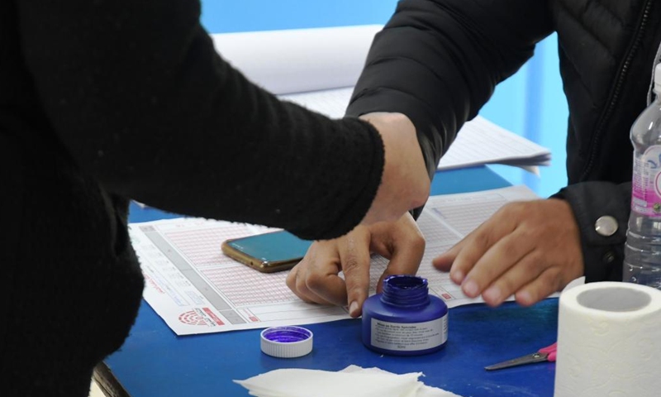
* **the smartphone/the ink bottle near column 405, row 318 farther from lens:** The smartphone.
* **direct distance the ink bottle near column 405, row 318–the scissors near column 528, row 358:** 4 in.
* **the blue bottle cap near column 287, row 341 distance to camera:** 44 in.
